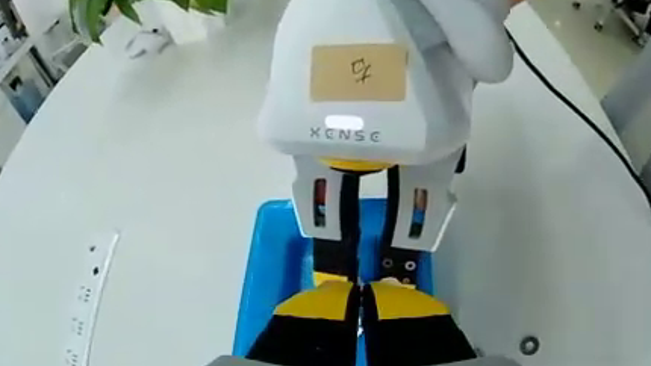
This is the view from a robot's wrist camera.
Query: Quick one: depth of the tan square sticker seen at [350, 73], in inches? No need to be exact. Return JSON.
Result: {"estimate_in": 3}
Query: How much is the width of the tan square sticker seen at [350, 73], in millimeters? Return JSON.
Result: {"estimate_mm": 15}
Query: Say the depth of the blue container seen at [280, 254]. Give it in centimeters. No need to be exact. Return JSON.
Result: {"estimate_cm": 24}
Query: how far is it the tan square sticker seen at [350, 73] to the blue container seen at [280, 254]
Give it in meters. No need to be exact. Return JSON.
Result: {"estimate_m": 0.20}
